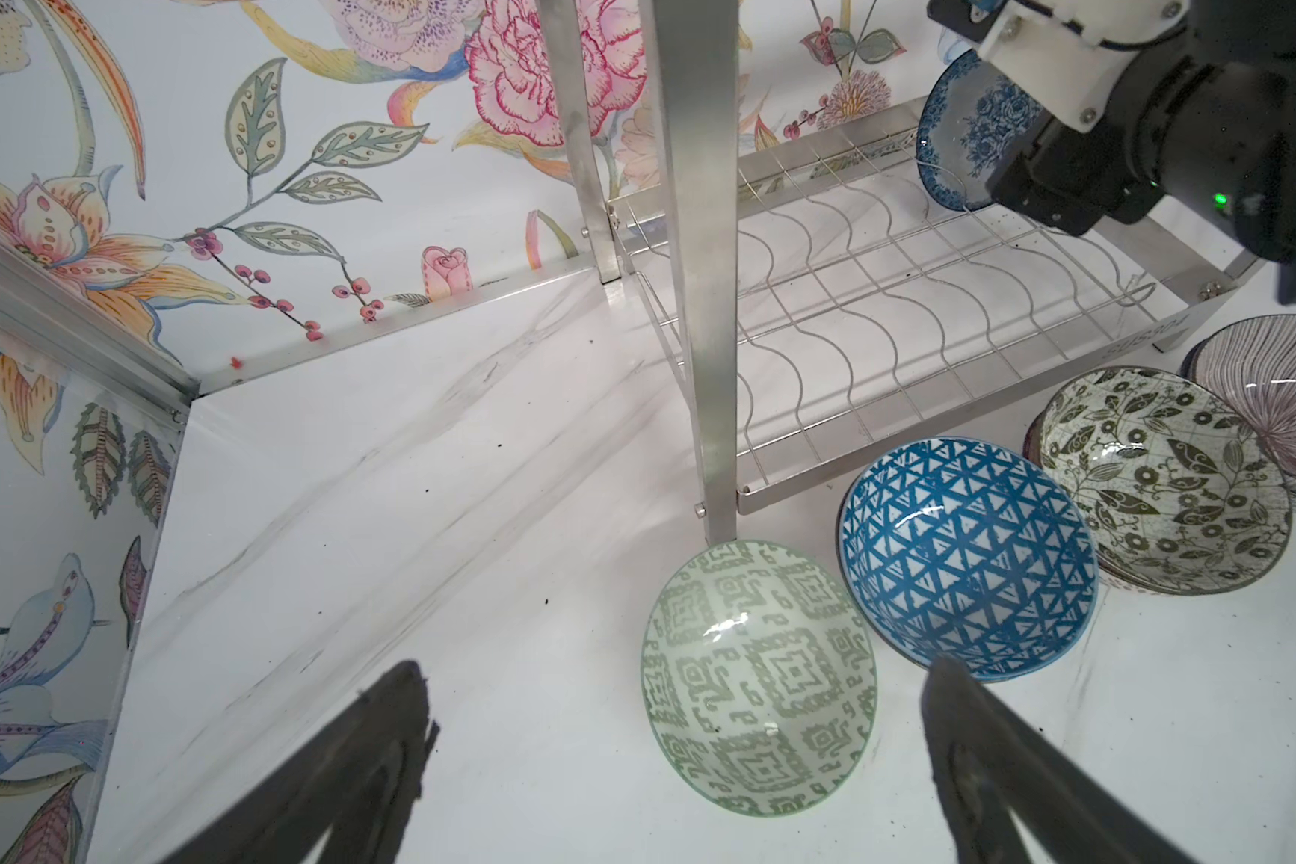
Width of the pale green patterned bowl @ (760, 672) please. Reply in plain English.

The breadth of the pale green patterned bowl @ (760, 672) is about 11.8 cm.

Can you estimate how far the pale green patterned bowl @ (760, 672) is from the blue floral bowl @ (964, 541)? Reply in plain English.

The distance from the blue floral bowl @ (964, 541) to the pale green patterned bowl @ (760, 672) is 14.3 cm.

What is the depth value of the pale green patterned bowl @ (760, 672)? Reply in plain English.

The estimated depth of the pale green patterned bowl @ (760, 672) from the camera is 29.8 cm.

